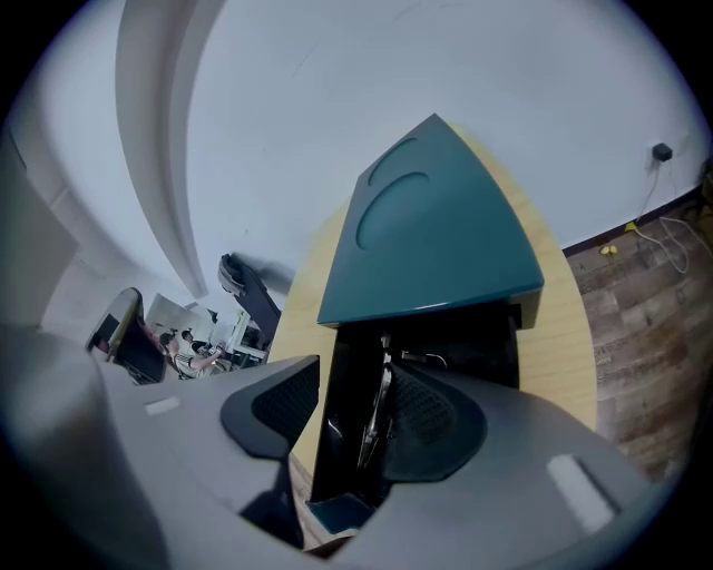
Identify whichever of the surface at 357,312 and the teal lid at 440,228 lies farther from the camera. The surface at 357,312
is the surface at 464,246 more distant from the lens than the surface at 329,252 No
In terms of distance from the camera, does the surface at 380,266 exceed the surface at 330,337? No
For this image, is the surface at 291,177 less than 30 in away from the camera? Yes
Let me know the depth of the surface at 226,177. In inches, please. Round it. About 18 in
Judging from the image, how far is the surface at 380,266 from the teal lid at 440,228, in inches? Round it. About 2 in
What is the true 3D distance from the surface at 291,177 to the surface at 464,246, in inches? Round it. About 22 in
